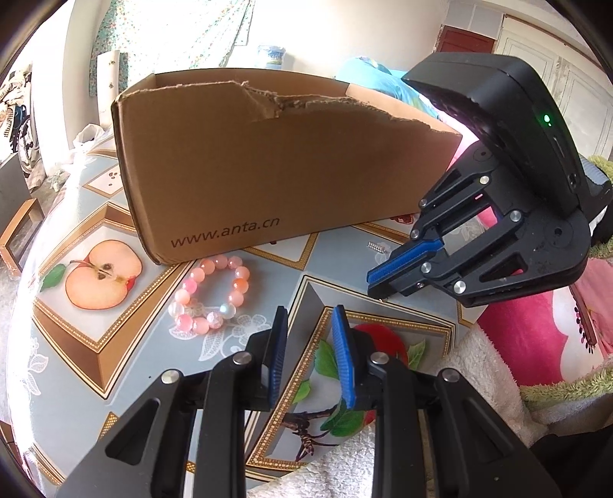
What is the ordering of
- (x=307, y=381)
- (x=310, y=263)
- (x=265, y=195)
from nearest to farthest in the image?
(x=307, y=381) < (x=265, y=195) < (x=310, y=263)

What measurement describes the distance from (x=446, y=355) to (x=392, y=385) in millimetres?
116

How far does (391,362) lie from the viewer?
7.5 centimetres

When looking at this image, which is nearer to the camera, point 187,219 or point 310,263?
point 187,219

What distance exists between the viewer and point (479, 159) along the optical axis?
0.11m

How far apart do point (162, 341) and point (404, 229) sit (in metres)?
0.24

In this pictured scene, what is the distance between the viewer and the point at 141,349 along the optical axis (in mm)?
102

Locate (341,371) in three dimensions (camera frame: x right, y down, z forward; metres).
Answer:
(0.014, 0.046, 0.087)

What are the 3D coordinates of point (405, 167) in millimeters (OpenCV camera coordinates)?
(88, -81, 186)

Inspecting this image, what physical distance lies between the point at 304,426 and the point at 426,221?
0.14 m

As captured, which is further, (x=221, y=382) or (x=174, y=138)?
(x=174, y=138)

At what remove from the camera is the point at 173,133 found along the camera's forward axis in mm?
84

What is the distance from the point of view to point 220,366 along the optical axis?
7.1cm

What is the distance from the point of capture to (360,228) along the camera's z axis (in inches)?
8.60

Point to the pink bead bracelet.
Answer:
(212, 293)

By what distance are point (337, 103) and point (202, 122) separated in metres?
0.07

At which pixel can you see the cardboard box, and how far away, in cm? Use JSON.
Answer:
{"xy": [267, 169], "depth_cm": 12.7}

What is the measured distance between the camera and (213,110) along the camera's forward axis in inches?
3.36

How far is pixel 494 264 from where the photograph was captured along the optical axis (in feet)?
0.26
